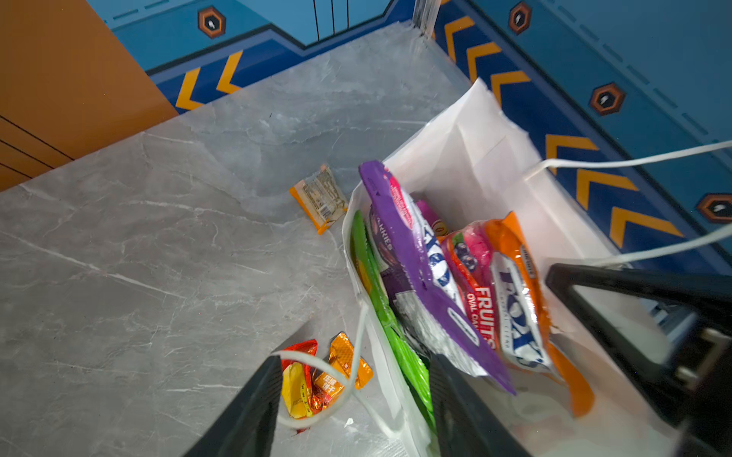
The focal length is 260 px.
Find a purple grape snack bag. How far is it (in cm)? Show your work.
Pixel: (446, 330)
Edges: (359, 168), (471, 375)
Span in pixels = sqrt((471 - 359)^2 + (375 - 168)^2) = 235 px
Actual span ≈ 13.4 cm
Distance = focal length * actual span / span in pixels = 260 * 13.4 / 235 = 14.8 cm
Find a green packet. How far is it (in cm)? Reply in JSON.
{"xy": [390, 324], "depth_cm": 17.8}
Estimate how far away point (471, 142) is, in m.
0.200
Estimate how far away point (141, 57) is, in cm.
41.7
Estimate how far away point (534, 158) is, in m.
0.169
